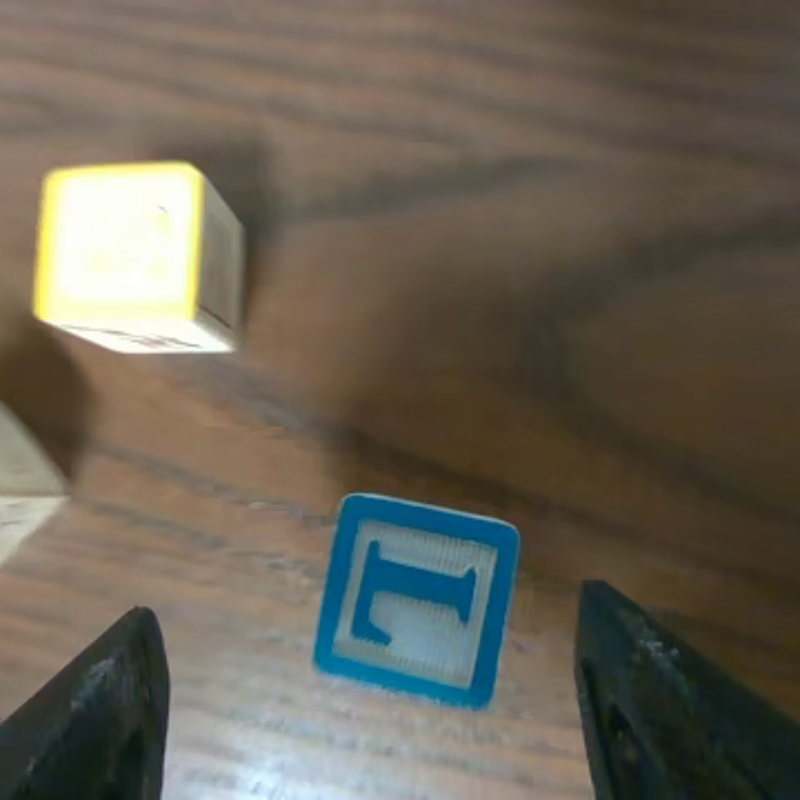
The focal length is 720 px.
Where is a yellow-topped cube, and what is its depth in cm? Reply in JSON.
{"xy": [141, 230], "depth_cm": 13.4}
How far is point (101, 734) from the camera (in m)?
0.074
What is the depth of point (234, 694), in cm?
15.0
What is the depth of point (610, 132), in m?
0.157
